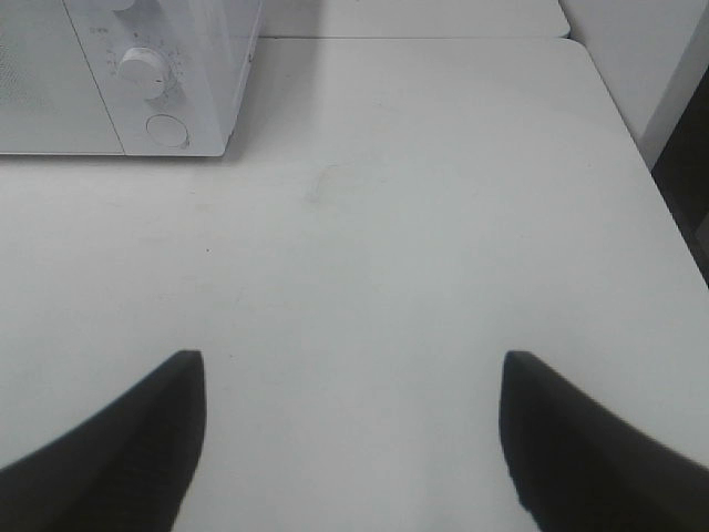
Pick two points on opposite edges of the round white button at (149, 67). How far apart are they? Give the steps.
Physical span: about 3.3 cm
Edge pixels: (132, 85), (161, 56)
Apparent span = sqrt((161 - 132)^2 + (85 - 56)^2) = 41 px
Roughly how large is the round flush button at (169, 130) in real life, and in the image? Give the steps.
Physical span: about 3.5 cm
Edge pixels: (147, 130), (187, 130)
Apparent span = 187 - 147 = 40 px
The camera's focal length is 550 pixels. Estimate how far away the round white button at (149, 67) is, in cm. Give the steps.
Depth = focal length * physical span / apparent span = 550 * 3.3 / 41 = 44.3 cm
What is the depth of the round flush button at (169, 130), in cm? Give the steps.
Depth = focal length * physical span / apparent span = 550 * 3.5 / 40 = 48.1 cm
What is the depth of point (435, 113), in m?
0.589
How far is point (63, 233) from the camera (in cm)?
47.2
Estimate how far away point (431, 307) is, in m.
0.420
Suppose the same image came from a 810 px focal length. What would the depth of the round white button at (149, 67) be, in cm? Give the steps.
Depth = focal length * physical span / apparent span = 810 * 3.3 / 41 = 65.2 cm
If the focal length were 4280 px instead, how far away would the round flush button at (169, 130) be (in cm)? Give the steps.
Depth = focal length * physical span / apparent span = 4280 * 3.5 / 40 = 374.5 cm
